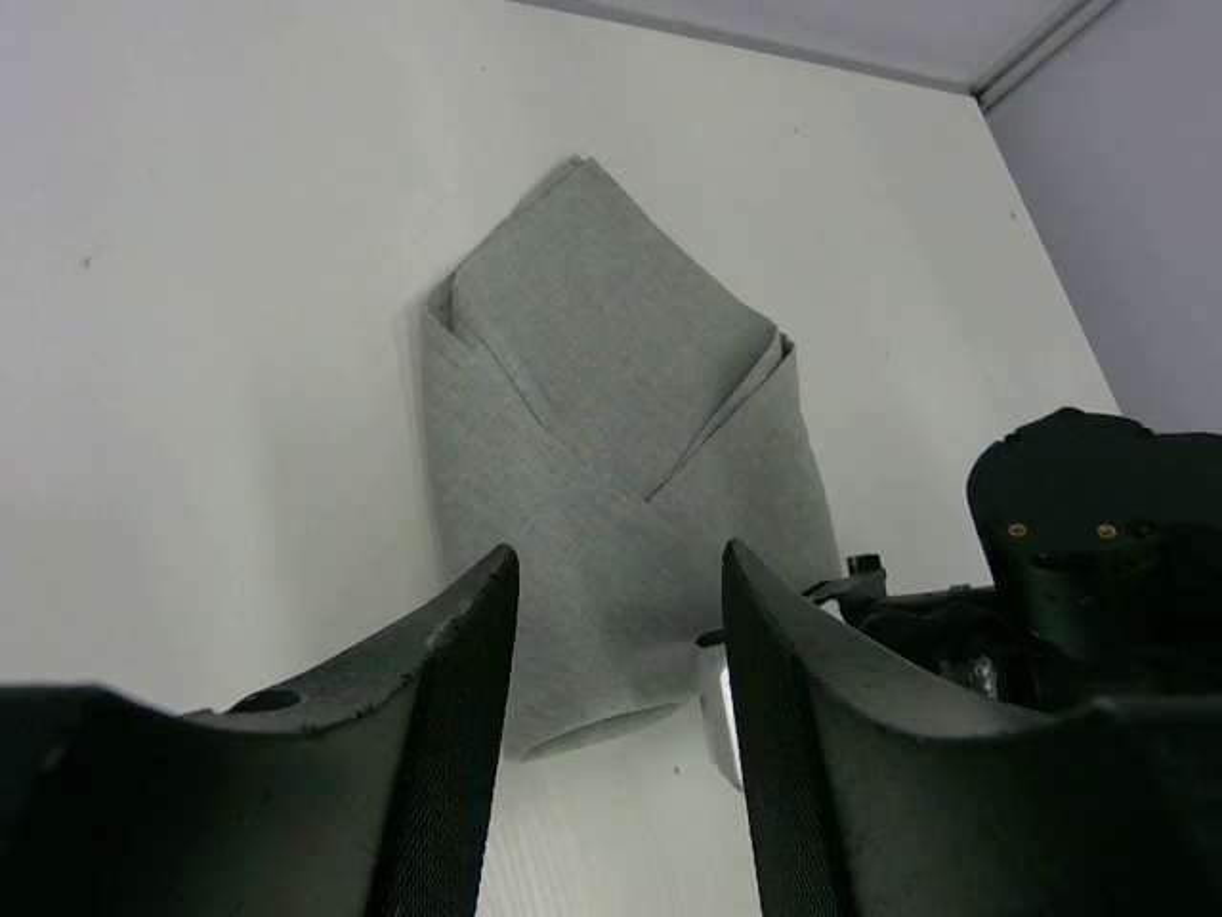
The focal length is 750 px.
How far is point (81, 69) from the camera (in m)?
0.35
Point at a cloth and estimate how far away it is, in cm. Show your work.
Location: (617, 430)
Edges: (558, 170), (673, 710)
Span in pixels = sqrt((673 - 558)^2 + (710 - 170)^2) = 552 px
Real span: about 32.8 cm
Depth = focal length * real span / span in pixels = 750 * 32.8 / 552 = 44.6 cm
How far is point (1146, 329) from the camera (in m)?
0.72
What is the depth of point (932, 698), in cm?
7.8
